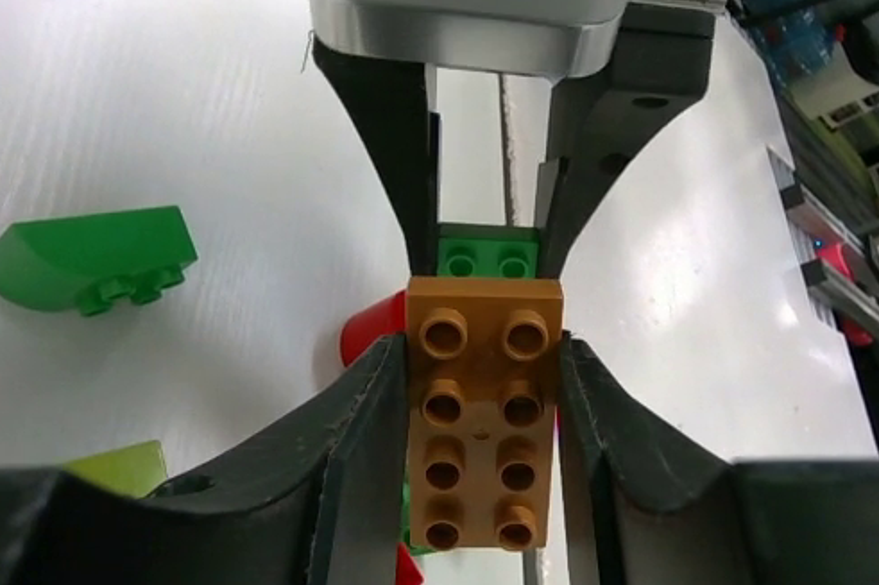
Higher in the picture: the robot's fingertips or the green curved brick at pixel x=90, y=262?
the green curved brick at pixel x=90, y=262

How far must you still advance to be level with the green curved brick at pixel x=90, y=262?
47 millimetres

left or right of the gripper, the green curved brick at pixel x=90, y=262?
left

